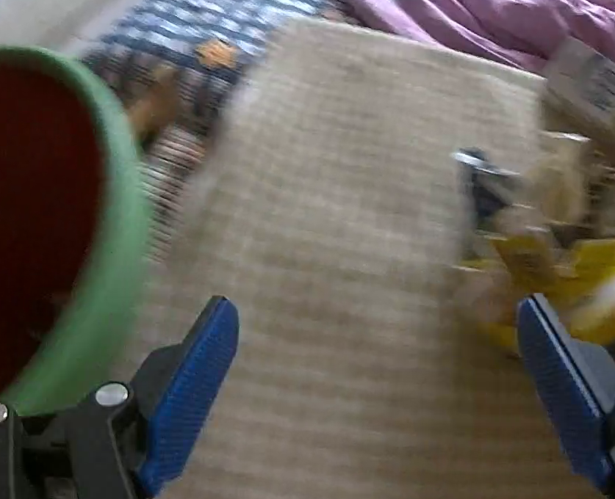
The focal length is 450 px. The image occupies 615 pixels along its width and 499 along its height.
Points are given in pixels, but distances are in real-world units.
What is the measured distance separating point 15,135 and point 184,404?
0.786 feet

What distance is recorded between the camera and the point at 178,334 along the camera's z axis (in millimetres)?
199

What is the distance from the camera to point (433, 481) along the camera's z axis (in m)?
0.175

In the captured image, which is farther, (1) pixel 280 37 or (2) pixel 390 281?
(1) pixel 280 37

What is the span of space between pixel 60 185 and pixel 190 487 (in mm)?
194

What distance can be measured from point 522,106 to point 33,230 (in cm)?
38.2

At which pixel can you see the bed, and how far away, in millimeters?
(353,179), 257 millimeters

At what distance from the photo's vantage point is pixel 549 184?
20.1cm

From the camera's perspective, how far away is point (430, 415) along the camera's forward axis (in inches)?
7.50

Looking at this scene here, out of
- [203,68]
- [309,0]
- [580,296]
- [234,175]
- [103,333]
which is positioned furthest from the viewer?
[309,0]

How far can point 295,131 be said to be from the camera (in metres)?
0.271

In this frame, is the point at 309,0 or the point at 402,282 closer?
the point at 402,282

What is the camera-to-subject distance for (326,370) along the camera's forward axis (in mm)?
199

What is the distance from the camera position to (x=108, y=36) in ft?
2.643

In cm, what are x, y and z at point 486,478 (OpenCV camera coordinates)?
(7.5, 10.7, 17.5)

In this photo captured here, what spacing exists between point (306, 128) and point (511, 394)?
19.4cm

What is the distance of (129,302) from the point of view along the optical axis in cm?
16.4

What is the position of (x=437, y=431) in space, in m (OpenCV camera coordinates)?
(0.055, 0.084, 0.187)
